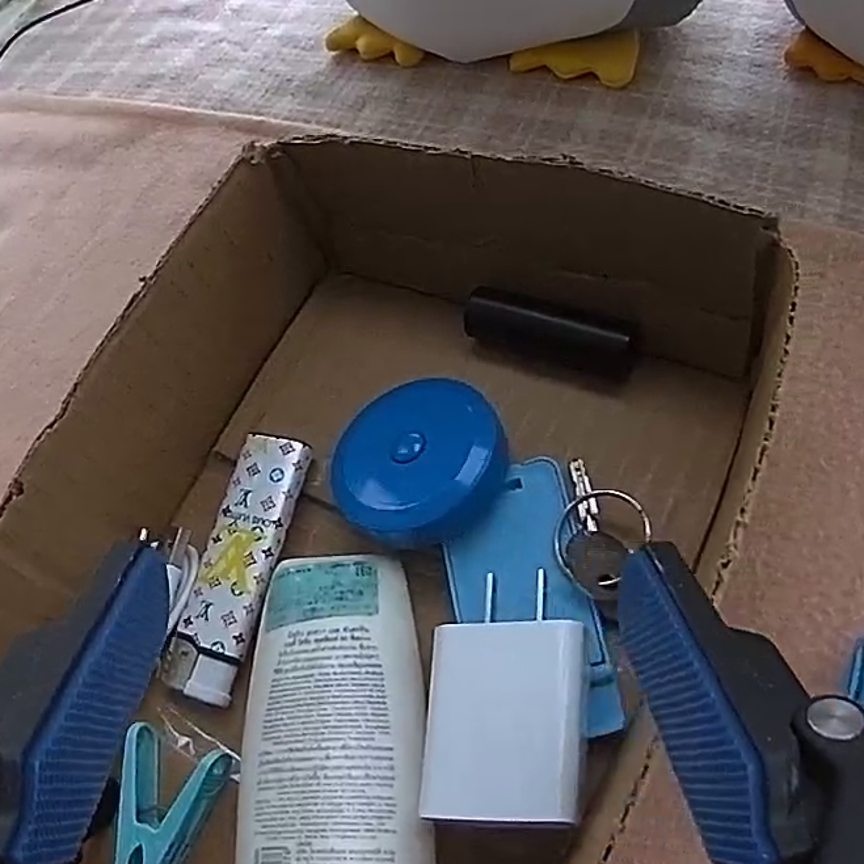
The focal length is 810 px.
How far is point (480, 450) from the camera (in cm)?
21.0
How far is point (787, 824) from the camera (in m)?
0.061
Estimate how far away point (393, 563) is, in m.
0.216
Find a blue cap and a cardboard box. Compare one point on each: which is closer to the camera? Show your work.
Blue cap: pixel (420, 463), depth ~ 21.4 cm
Cardboard box: pixel (317, 286), depth ~ 28.8 cm
Compare the depths: 21.4 < 28.8
Closer: blue cap
